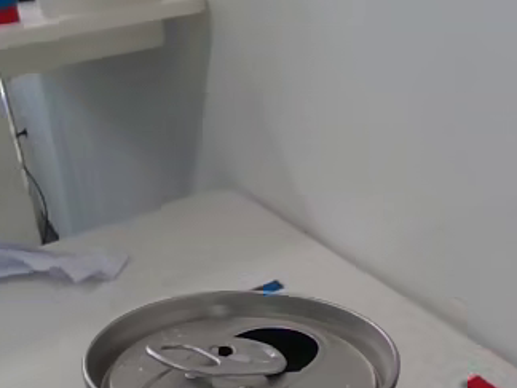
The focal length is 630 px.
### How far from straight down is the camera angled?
66 deg

